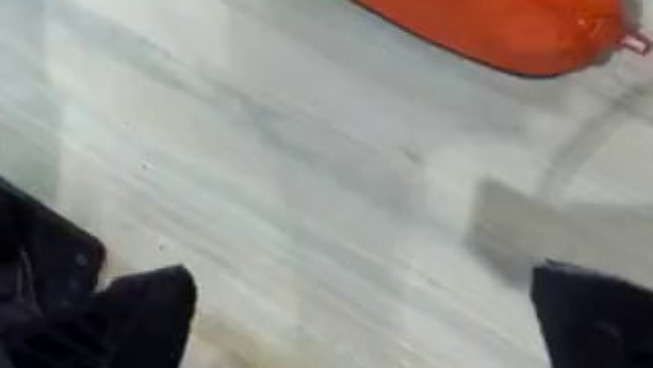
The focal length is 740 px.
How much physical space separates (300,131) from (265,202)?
2.11 inches

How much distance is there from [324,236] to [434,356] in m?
0.102

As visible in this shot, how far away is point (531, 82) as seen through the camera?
406mm

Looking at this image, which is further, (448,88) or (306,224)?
(306,224)

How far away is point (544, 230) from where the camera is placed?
415 mm

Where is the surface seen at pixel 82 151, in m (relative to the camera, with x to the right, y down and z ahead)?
(-0.175, -0.023, 0.544)

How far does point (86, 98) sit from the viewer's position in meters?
0.535

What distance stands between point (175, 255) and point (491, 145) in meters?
0.234

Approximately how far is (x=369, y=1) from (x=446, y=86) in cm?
6.8

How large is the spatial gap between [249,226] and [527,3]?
241 mm

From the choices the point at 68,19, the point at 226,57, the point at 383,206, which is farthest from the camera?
the point at 68,19

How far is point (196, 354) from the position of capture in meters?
0.527

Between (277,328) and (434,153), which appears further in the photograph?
(277,328)

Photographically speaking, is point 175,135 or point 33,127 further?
point 33,127

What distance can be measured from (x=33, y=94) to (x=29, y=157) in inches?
1.86

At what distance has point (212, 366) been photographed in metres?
0.523

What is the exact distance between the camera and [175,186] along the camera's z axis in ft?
1.688

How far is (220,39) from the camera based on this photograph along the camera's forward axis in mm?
484

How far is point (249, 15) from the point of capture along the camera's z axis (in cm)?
47.3

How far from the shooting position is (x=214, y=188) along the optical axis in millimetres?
502

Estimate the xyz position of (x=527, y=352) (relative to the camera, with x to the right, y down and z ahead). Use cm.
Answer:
(11.8, 9.9, 42.7)

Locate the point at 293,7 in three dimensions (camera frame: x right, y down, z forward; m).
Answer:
(-0.019, -0.107, 0.460)

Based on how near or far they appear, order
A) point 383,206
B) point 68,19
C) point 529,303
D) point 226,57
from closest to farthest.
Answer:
1. point 529,303
2. point 383,206
3. point 226,57
4. point 68,19
